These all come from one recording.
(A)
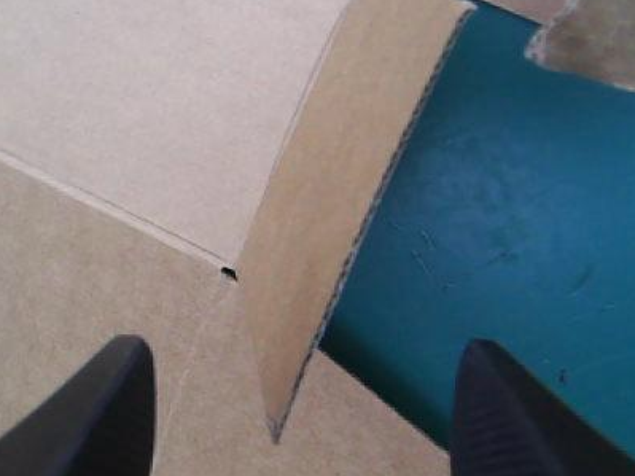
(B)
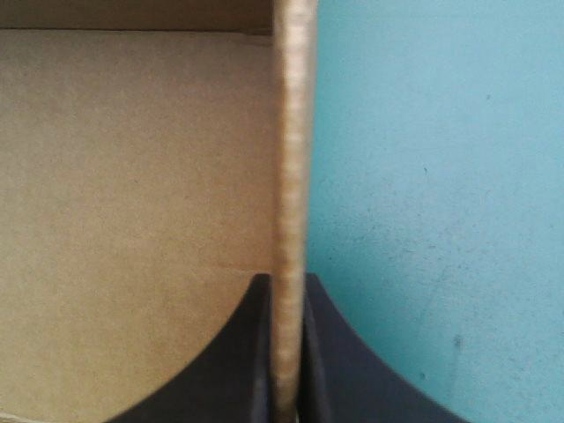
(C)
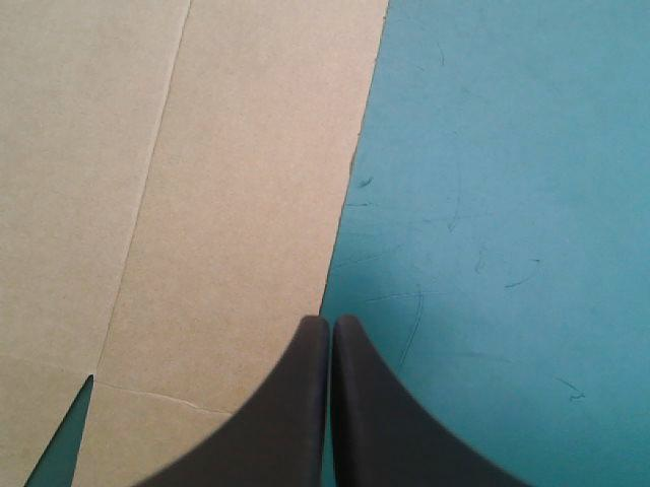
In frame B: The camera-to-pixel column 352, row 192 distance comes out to 40 cm.
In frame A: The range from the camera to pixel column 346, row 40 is 22 cm.
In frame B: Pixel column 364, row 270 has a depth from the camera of 38 cm.
